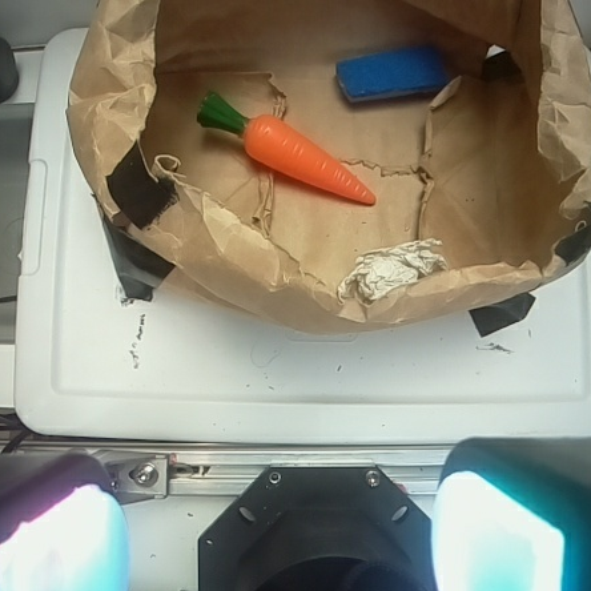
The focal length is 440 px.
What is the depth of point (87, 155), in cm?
19.4
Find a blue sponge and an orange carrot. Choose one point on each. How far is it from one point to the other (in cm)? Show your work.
Blue sponge: pixel (403, 72), depth ≈ 28.4 cm
Orange carrot: pixel (276, 145), depth ≈ 26.9 cm
Offset in the image plane ≈ 10.3 cm
Depth offset = 28.4 − 26.9 = 1.5 cm
Distance = √(offset in the image plane² + depth offset²) = √(10.3² + 1.5²) = 10.4 cm
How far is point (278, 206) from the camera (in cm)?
29.3
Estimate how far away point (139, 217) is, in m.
0.182
